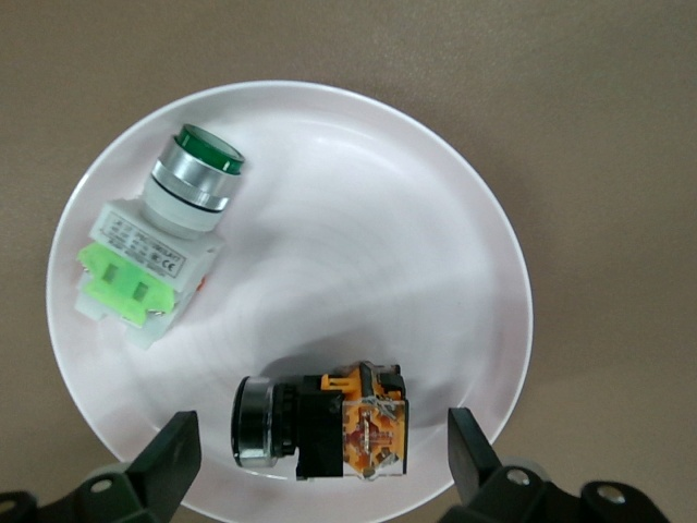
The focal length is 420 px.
Q: Distance the end effector must still advance to draw level with the white plate seen at (374, 251)? Measure in meters. Answer in JSON.
A: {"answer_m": 0.011}
Q: Find the left/right offset of the white plate seen at (374, 251) relative to the tips of the gripper. Measure in meters. Answer in JSON. Use signs: + is right.
A: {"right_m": 0.020}
